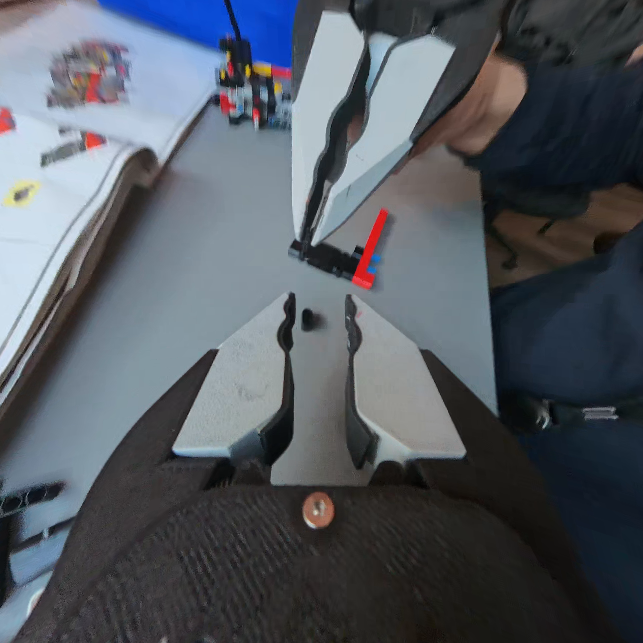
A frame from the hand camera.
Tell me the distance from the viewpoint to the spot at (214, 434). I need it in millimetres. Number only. 67
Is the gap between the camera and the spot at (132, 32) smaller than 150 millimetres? no
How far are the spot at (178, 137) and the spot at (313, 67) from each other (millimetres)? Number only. 186
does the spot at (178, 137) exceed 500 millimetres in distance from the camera no
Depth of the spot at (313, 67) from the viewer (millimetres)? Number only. 127
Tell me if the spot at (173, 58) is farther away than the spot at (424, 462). yes
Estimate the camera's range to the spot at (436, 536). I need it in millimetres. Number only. 46
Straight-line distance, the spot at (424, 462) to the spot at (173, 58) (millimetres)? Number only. 479
